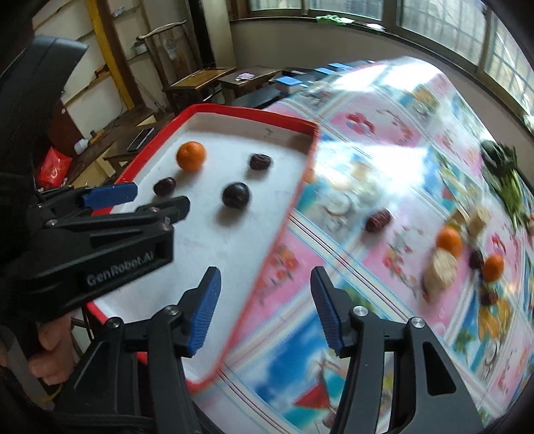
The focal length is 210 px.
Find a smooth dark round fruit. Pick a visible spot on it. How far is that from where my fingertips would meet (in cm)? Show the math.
Where the fingertips would meet: at (266, 277), depth ≈ 12.9 cm
Smooth dark round fruit: at (236, 195), depth ≈ 19.1 cm
Forward = object depth - fingertip depth = 19.1 - 12.9 = 6.2 cm
Right of the fingertips ≈ -2.7 cm
Down from the fingertips ≈ -6.0 cm
Distance = √(forward² + right² + down²) = √(6.2² + (-2.7)² + (-6.0)²) = 9.0 cm
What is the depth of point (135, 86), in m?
1.241
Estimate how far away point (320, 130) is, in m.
0.264
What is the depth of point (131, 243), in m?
0.070
